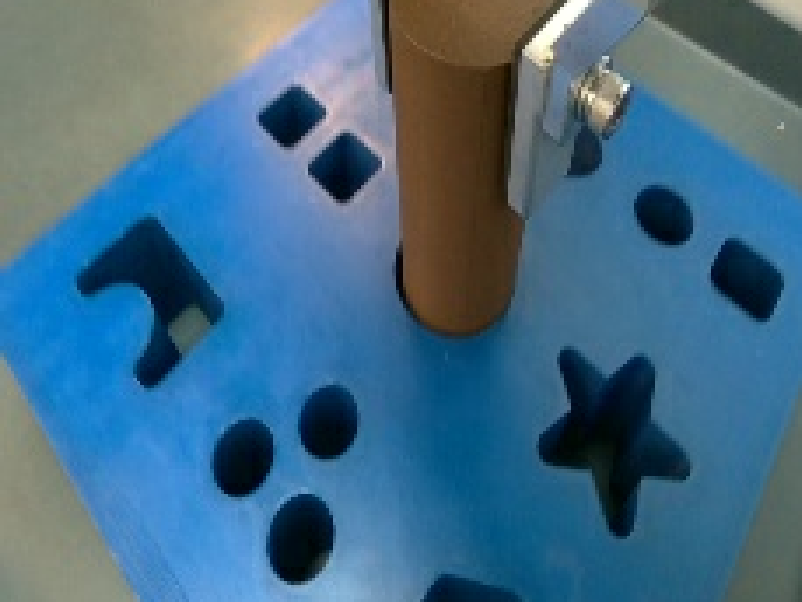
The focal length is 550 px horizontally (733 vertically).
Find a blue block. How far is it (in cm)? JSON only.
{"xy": [320, 481], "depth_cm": 16.0}
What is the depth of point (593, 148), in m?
0.232
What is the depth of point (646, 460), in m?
0.181
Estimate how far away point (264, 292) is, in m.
0.189
